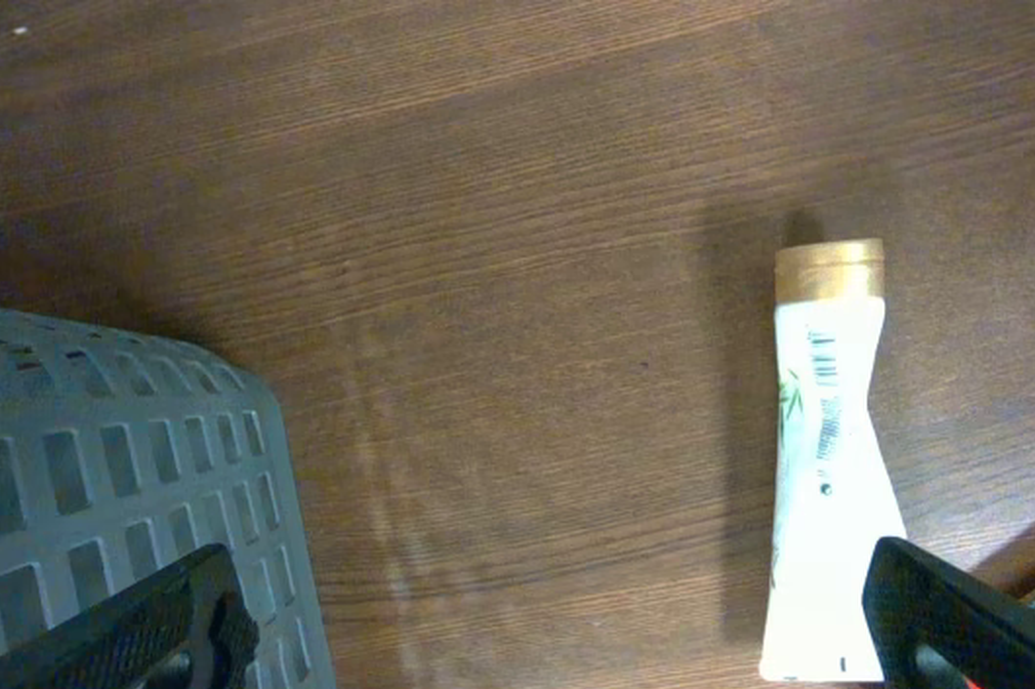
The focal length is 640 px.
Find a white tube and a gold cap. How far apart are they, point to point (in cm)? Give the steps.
White tube: pixel (838, 510), depth ≈ 29.7 cm
Gold cap: pixel (834, 270), depth ≈ 29.1 cm
Difference in the image plane ≈ 11.2 cm
Depth difference = 29.7 - 29.1 = 0.6 cm
Distance = √(difference in the image plane² + depth difference²) = √(11.2² + 0.6²) = 11.2 cm
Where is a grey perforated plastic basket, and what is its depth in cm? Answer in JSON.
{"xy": [110, 451], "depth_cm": 21.4}
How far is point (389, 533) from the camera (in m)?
0.357
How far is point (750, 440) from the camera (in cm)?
33.3
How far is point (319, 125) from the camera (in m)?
0.363
